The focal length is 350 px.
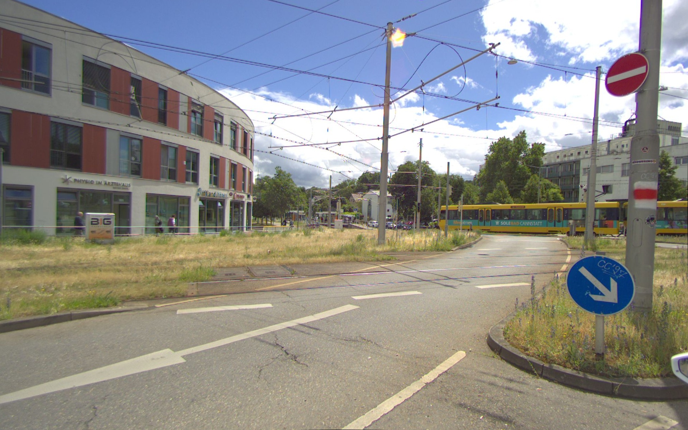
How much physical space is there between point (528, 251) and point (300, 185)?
111 feet

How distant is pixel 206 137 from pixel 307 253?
22911 millimetres

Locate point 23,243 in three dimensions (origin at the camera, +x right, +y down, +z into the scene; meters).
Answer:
(-13.00, 1.01, 14.18)

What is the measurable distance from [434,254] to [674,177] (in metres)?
57.0

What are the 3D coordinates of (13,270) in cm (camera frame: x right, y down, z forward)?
(-833, 126, 881)

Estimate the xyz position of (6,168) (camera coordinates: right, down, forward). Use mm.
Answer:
(-18203, -2516, 18900)

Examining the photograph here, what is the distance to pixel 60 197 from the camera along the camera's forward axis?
2101cm

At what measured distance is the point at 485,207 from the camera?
41490mm

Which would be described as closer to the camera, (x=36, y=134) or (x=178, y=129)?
(x=36, y=134)

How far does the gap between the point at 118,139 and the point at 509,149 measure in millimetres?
72604

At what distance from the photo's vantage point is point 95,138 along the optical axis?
73.7ft

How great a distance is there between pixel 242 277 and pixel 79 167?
1980 centimetres

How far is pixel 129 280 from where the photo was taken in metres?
7.82

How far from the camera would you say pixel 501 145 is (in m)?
77.7

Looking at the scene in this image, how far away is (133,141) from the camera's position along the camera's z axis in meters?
25.0

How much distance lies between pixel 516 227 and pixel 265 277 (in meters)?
37.4

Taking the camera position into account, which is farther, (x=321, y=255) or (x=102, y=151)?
(x=102, y=151)

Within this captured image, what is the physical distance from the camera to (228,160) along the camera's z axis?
35.5 m

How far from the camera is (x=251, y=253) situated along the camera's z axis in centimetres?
1260

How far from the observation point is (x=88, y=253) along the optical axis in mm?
11832

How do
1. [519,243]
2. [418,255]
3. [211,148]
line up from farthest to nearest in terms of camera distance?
[211,148] > [519,243] > [418,255]

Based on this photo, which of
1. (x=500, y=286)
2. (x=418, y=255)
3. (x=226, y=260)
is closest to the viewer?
(x=500, y=286)

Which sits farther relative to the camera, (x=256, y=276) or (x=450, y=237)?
(x=450, y=237)
